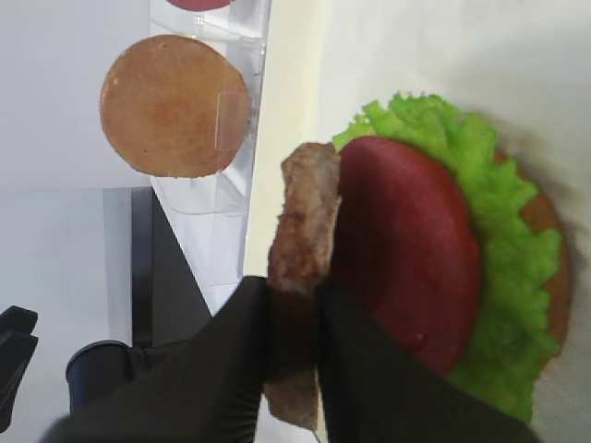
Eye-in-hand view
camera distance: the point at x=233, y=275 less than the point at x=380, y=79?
no
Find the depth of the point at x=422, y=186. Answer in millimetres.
approximately 131 millimetres
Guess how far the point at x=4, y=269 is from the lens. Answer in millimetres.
approximately 1137 millimetres
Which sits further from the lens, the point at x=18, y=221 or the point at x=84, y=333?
the point at x=84, y=333
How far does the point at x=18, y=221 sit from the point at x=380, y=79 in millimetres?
approximately 1168 millimetres
